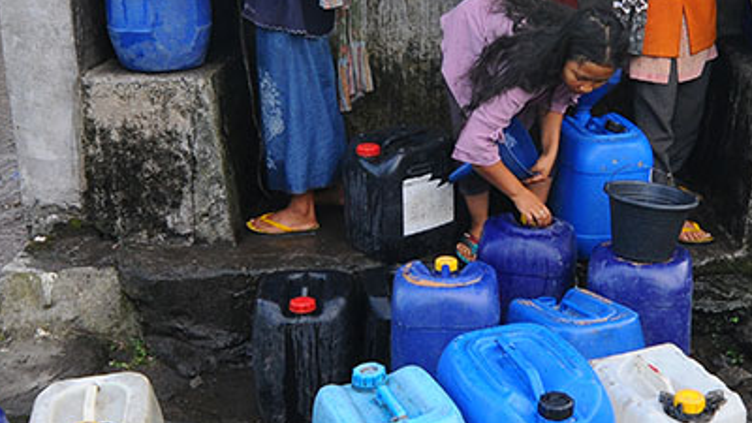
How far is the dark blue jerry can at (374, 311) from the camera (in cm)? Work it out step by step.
Opposite edges: (376, 267), (373, 362)
Actual span ≈ 32.9 cm
Span in the image = √((376 − 373)² + (362 − 267)²) = 95 px
Focal length ≈ 1020 px
Depth = focal length × actual span / span in the image = 1020 × 32.9 / 95 = 353.2 cm
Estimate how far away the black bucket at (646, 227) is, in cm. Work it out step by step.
Opposite edges: (608, 205), (698, 205)
Actual span ≈ 29.1 cm
Span in the image = 698 − 608 = 90 px
Depth = focal length × actual span / span in the image = 1020 × 29.1 / 90 = 329.8 cm
